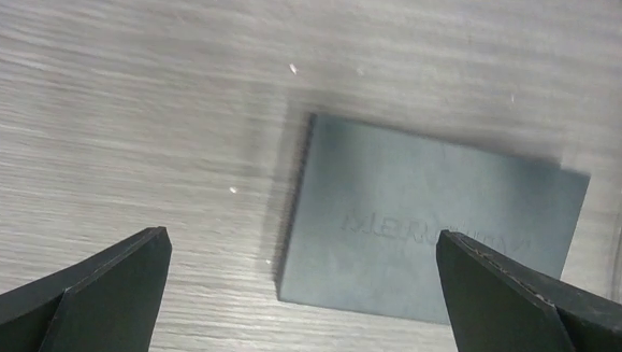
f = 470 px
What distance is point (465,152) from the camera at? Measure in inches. Approximately 10.2 inches
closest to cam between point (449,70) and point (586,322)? Point (586,322)
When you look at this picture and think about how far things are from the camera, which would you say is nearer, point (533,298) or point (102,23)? Point (533,298)
